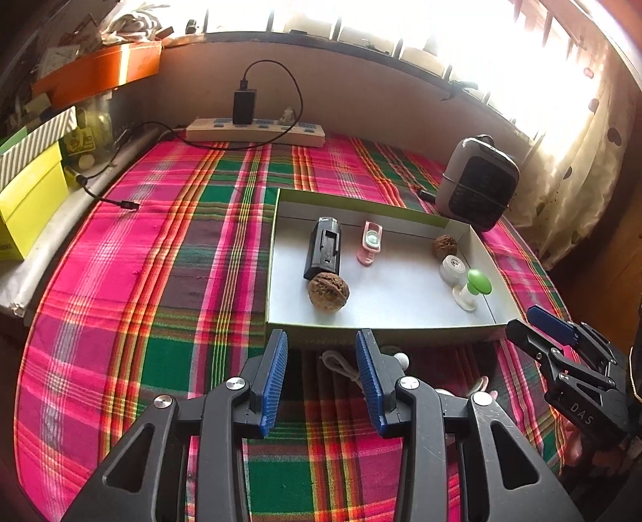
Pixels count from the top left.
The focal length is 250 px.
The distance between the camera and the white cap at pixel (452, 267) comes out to 9.2 inches.
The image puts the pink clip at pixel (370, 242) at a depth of 8.7 inches.
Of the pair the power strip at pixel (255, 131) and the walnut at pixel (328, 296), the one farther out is the power strip.
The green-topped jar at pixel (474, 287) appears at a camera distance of 8.1 inches.
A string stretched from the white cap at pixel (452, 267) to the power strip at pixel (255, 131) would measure 14.6 inches.
